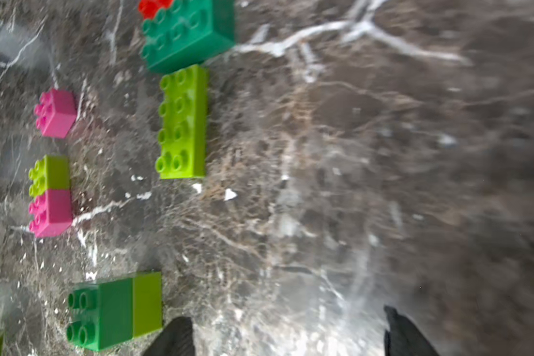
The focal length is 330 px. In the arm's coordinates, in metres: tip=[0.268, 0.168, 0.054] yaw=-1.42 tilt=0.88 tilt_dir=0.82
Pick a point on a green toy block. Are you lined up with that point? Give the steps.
Green toy block: at (191, 30)
Where the gripper would land, going straight down: (355, 297)
Gap right in the image ≈ -0.086 m
Gap up in the image ≈ 0.125 m
Image right, in the arm's axes = (cos(yaw), sin(yaw)) = (cos(-1.42), sin(-1.42)) = (0.150, -0.989)
Image up, in the arm's axes = (-sin(yaw), cos(yaw)) = (0.989, 0.150)
Move = gap right · image right + gap up · image up = -0.086 · (0.150, -0.989) + 0.125 · (0.989, 0.150) = (0.111, 0.104) m
Target = tip + move = (0.268, 0.168) + (0.111, 0.104) = (0.379, 0.272) m
Length of the move = √(0.111² + 0.104²) = 0.152 m
Lined up (within 0.02 m)? 0.152 ≥ 0.02, so no
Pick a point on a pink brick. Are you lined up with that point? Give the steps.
Pink brick: at (55, 111)
Where the gripper would land, going straight down: (355, 297)
Gap right in the image ≈ -0.286 m
Gap up in the image ≈ 0.113 m
Image right, in the arm's axes = (cos(yaw), sin(yaw)) = (cos(-1.42), sin(-1.42)) = (0.150, -0.989)
Image up, in the arm's axes = (-sin(yaw), cos(yaw)) = (0.989, 0.150)
Move = gap right · image right + gap up · image up = -0.286 · (0.150, -0.989) + 0.113 · (0.989, 0.150) = (0.069, 0.300) m
Target = tip + move = (0.268, 0.168) + (0.069, 0.300) = (0.337, 0.468) m
Length of the move = √(0.069² + 0.300²) = 0.308 m
Lined up (within 0.02 m)? 0.308 ≥ 0.02, so no
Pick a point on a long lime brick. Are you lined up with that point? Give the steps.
Long lime brick: at (181, 137)
Where the gripper would land, going straight down: (355, 297)
Gap right in the image ≈ -0.100 m
Gap up in the image ≈ 0.070 m
Image right, in the arm's axes = (cos(yaw), sin(yaw)) = (cos(-1.42), sin(-1.42)) = (0.150, -0.989)
Image up, in the arm's axes = (-sin(yaw), cos(yaw)) = (0.989, 0.150)
Move = gap right · image right + gap up · image up = -0.100 · (0.150, -0.989) + 0.070 · (0.989, 0.150) = (0.054, 0.109) m
Target = tip + move = (0.268, 0.168) + (0.054, 0.109) = (0.322, 0.277) m
Length of the move = √(0.054² + 0.109²) = 0.122 m
Lined up (within 0.02 m)? 0.122 ≥ 0.02, so no
